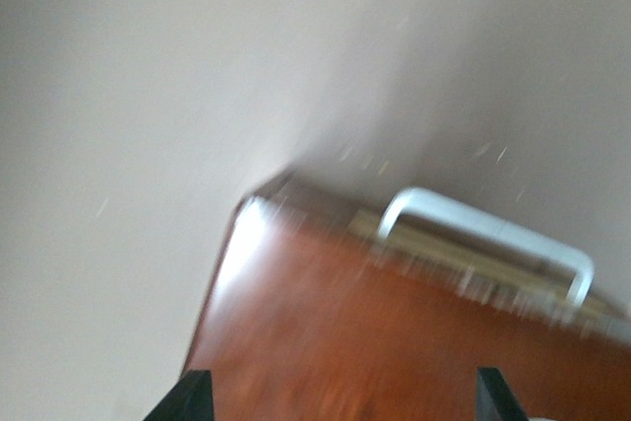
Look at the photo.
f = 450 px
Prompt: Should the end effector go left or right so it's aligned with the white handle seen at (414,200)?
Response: Right

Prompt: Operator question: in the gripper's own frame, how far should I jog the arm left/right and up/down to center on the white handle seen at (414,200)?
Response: Right by 4 centimeters / up by 6 centimeters

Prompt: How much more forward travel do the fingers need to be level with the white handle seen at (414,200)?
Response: 16 centimeters

